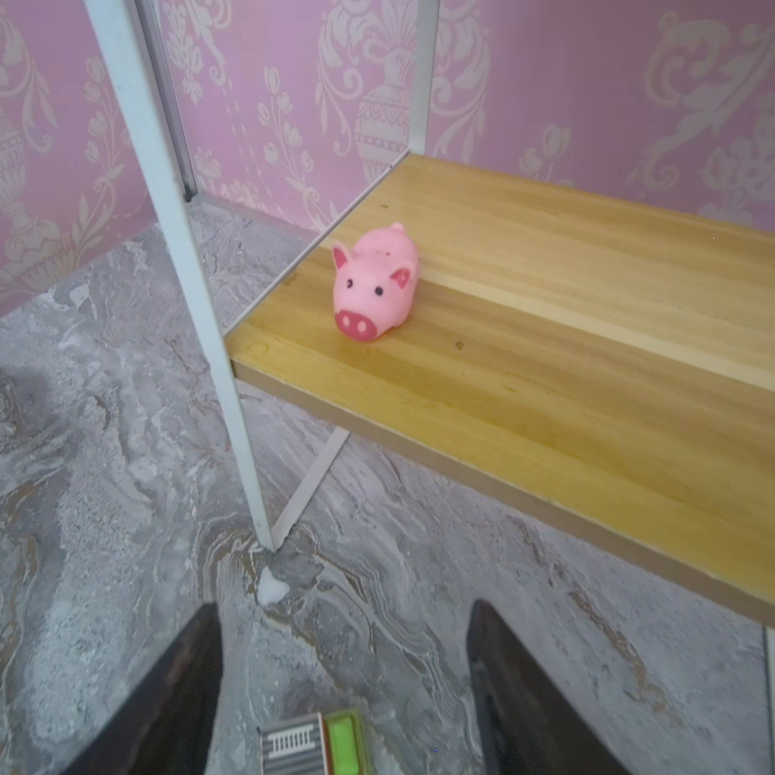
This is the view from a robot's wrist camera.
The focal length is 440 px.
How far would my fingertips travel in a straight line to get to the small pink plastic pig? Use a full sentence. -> Distance from the claw tips to the small pink plastic pig is estimated at 105mm.
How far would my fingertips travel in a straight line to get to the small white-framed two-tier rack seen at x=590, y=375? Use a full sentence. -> Distance from the claw tips to the small white-framed two-tier rack is estimated at 123mm.
